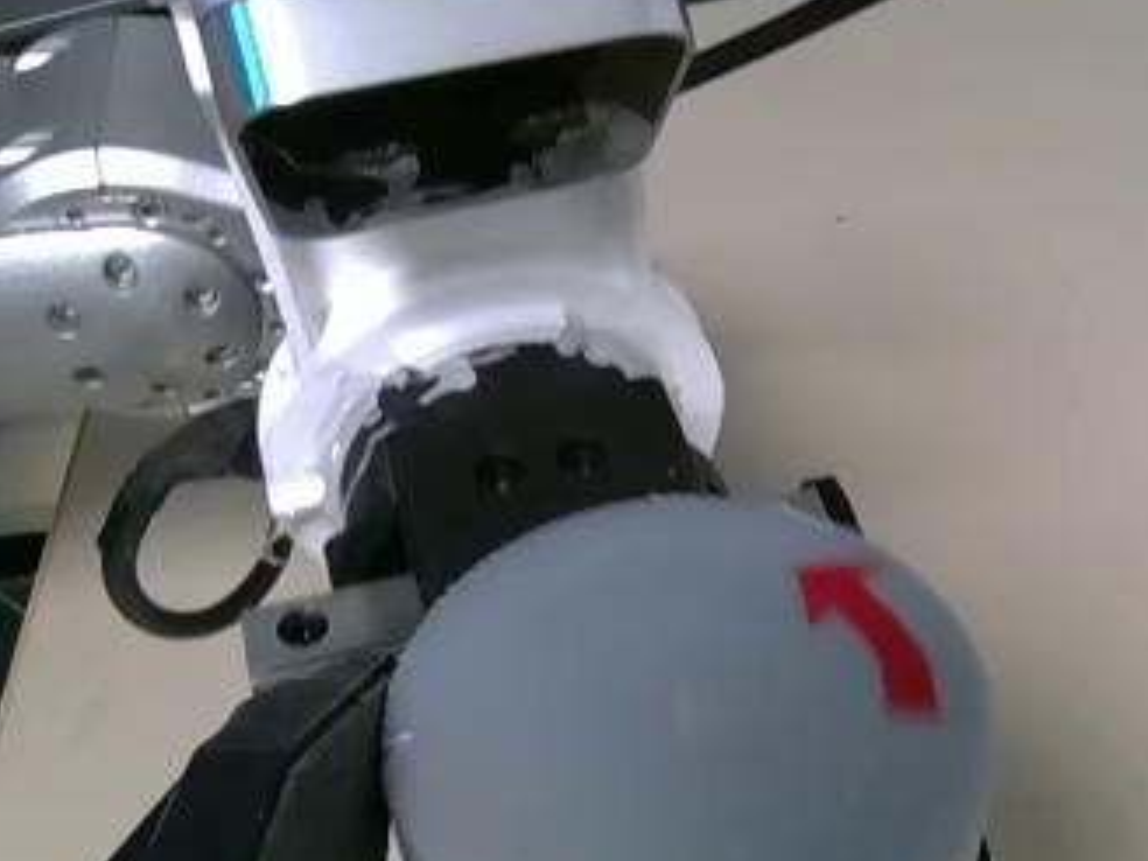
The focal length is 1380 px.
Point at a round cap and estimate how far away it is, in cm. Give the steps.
Pixel: (691, 729)
Endpoints: (386, 754), (988, 754)
Size in the image = 988 − 386 = 602 px
Real size ≈ 4.8 cm
Distance from the camera = focal length × real size / size in the image = 1380 × 4.8 / 602 = 11.0 cm
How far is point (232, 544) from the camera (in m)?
0.349
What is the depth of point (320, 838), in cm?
10.4
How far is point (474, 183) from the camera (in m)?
0.154
